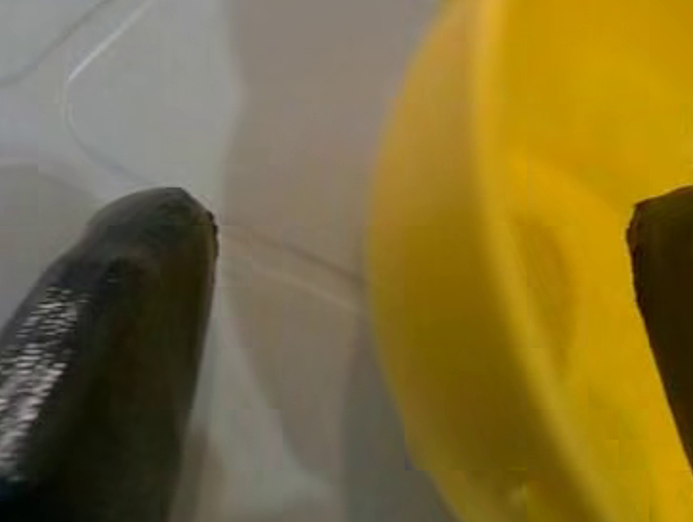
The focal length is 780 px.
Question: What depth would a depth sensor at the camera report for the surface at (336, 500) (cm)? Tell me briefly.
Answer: Estimated at 10.8 centimetres.

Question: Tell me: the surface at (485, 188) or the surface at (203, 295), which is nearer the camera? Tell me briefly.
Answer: Should be the surface at (485, 188).

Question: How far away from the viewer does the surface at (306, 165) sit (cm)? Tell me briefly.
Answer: It's 12.6 centimetres away.

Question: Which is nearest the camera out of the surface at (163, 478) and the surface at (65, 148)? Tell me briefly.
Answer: Going with the surface at (163, 478).

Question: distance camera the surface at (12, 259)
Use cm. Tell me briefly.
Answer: 10.2 centimetres or so.

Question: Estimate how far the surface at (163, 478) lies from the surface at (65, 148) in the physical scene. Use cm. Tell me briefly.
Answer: Straight line: 5.0 centimetres.

